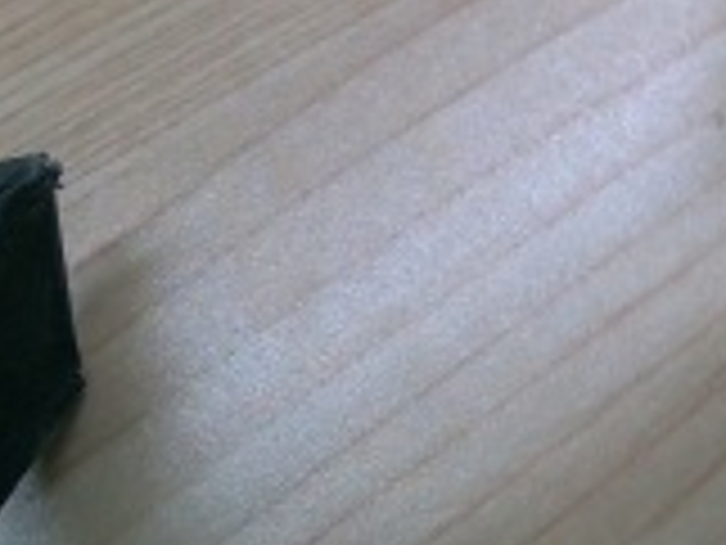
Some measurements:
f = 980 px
How far apart are point <448, 195> and point <326, 403> in real space, point to point?
Answer: 2.5 cm
how far is it point <74, 502> to point <565, 515>
Answer: 4.6 cm
Distance of point <448, 195> from the lens?
Answer: 10.2 cm
Depth estimate for point <254, 195>, please.
Answer: 10.4 cm
Where along the depth axis is point <705, 20>, counting from the camera?
Answer: 10.6 cm
Please estimate how far point <705, 20> lies from point <119, 20>.
Answer: 6.6 cm
does point <565, 515> exceed 20 cm in distance from the camera
Answer: no
